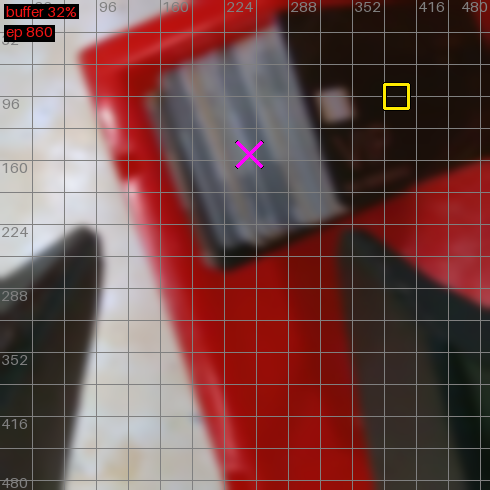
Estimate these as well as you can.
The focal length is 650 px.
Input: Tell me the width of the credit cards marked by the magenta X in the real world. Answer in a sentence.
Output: The width across the credit cards marked by the magenta X works out to 2.2 inches.
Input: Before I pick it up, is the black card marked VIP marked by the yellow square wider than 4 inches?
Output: no
